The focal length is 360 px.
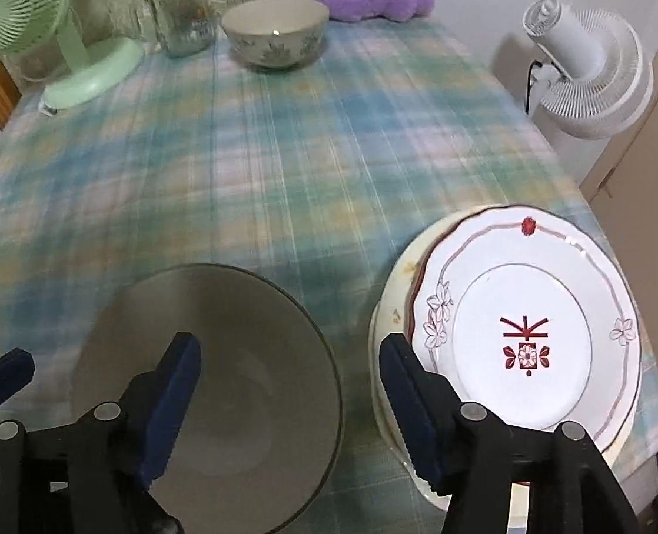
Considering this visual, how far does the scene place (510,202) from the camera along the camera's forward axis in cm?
29.4

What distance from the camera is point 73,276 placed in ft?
0.81

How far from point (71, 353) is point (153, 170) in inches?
7.15

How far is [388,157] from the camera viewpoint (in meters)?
0.31

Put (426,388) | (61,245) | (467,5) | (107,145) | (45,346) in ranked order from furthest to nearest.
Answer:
(467,5) > (107,145) > (61,245) > (45,346) > (426,388)

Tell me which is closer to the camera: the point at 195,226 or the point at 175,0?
the point at 195,226

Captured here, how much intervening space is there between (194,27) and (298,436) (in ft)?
1.54

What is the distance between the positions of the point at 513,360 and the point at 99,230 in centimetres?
33.6

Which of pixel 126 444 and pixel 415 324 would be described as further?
pixel 415 324

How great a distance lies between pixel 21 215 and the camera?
27.6 centimetres

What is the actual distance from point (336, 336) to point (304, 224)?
91mm

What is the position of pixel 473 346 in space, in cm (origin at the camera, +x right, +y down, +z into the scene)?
(9.0, 4.9, 20.8)

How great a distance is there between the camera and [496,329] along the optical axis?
0.21 meters

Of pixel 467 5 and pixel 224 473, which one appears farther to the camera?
pixel 467 5

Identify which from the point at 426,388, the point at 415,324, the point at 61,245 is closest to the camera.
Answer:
the point at 426,388

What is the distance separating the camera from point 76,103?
0.36 meters

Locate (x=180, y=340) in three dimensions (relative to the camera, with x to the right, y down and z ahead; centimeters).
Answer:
(-4.5, 2.3, 10.4)

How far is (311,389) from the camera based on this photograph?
143mm

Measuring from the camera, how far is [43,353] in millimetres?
215

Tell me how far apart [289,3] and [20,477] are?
1.590ft

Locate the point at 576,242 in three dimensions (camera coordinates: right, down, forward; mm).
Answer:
(177, -15, 214)

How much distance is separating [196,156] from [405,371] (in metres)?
0.29

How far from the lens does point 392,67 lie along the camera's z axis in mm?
386
